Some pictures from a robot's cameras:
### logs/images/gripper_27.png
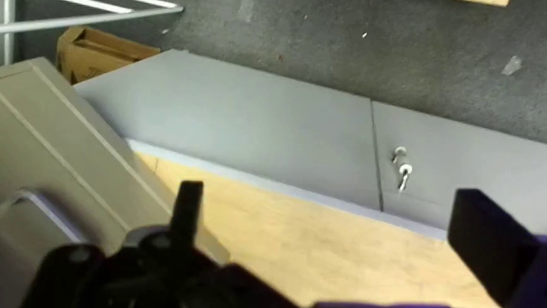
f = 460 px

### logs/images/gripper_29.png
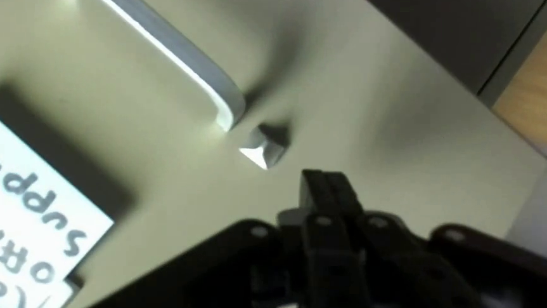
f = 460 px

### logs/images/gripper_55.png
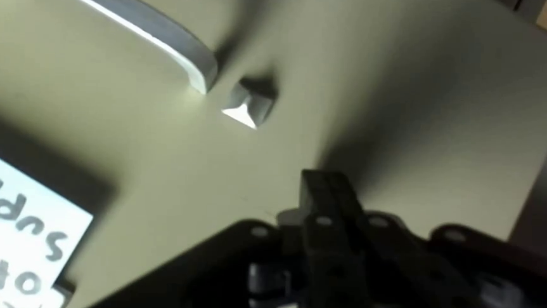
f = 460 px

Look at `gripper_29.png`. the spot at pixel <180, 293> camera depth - 98 millimeters
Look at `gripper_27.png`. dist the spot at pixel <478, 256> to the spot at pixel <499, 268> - 11 millimeters
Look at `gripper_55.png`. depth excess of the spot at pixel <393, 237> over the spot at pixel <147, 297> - 29 millimeters
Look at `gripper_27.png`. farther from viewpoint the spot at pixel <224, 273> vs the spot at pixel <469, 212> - The spot at pixel <469, 212>
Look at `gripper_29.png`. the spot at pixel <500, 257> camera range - 116 millimeters
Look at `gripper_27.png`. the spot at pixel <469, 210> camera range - 152 millimeters
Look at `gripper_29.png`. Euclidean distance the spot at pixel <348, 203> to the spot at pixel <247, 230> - 40 millimeters
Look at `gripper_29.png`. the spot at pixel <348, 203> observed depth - 149 millimeters
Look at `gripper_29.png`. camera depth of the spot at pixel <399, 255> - 111 millimeters
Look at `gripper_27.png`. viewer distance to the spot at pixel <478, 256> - 147 millimeters
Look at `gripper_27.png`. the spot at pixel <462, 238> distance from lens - 158 millimeters
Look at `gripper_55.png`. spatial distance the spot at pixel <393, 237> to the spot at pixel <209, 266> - 50 millimeters
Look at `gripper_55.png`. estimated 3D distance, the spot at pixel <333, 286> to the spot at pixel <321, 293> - 4 millimeters
